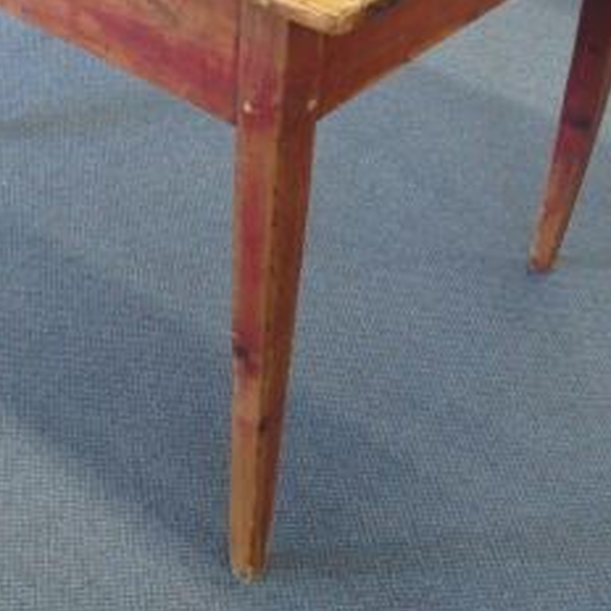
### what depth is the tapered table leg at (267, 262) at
235.1 cm

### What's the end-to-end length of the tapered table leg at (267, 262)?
69.7 cm

